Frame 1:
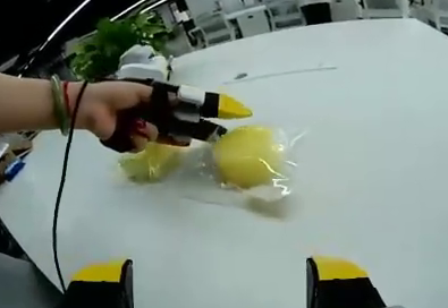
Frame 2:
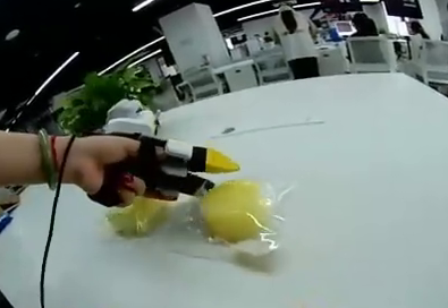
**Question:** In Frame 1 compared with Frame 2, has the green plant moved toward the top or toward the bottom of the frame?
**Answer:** toward the top

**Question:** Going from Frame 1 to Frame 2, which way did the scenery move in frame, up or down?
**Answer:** down

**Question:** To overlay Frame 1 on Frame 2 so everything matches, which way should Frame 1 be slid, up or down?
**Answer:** down

